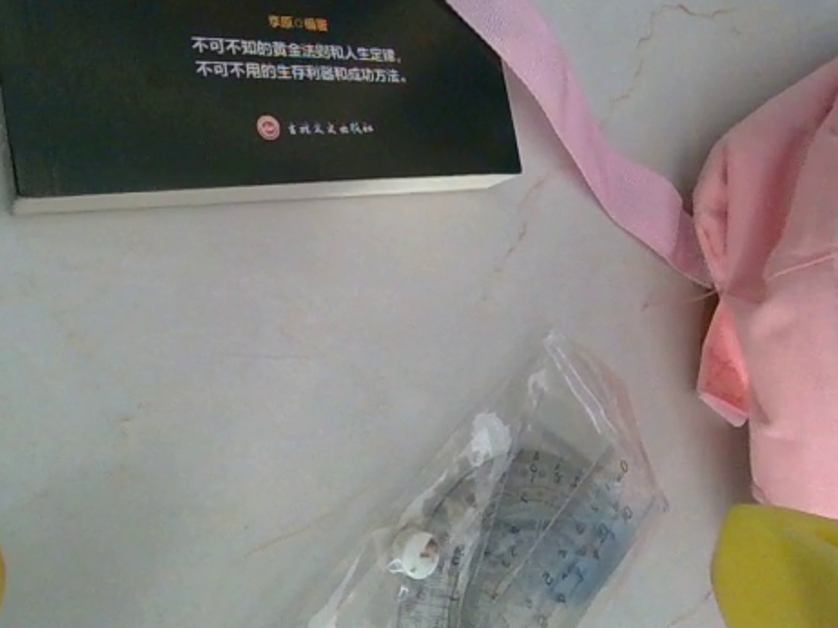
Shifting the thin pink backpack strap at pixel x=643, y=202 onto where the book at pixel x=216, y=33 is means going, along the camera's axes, 147mm to the left, 30mm up and 104mm back.
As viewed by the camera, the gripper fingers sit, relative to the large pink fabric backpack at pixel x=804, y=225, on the left.
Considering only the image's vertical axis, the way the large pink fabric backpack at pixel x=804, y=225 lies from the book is down.
